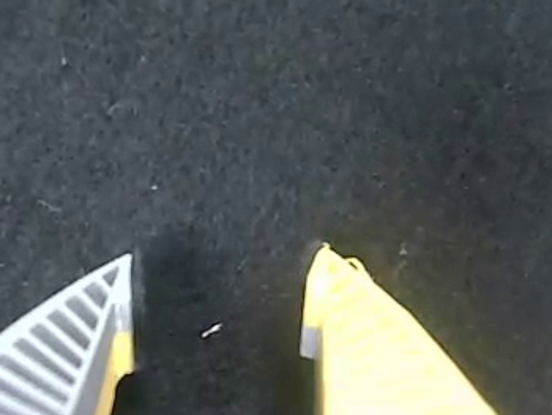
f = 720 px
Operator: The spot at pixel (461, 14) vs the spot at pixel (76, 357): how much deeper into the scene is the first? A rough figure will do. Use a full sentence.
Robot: The additional distance from the camera to the spot at pixel (461, 14), beyond the spot at pixel (76, 357), is 5 cm.
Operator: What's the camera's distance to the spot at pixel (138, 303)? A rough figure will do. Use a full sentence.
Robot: The estimated depth of the spot at pixel (138, 303) from the camera is 13 cm.
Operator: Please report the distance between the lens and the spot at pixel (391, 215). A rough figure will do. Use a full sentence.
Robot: The photo places the spot at pixel (391, 215) at a depth of 15 cm.
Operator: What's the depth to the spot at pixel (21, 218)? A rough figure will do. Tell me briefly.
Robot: The spot at pixel (21, 218) sits 12 cm from the camera.
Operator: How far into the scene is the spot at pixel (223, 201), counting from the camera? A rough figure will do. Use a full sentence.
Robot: The spot at pixel (223, 201) has a depth from the camera of 14 cm.
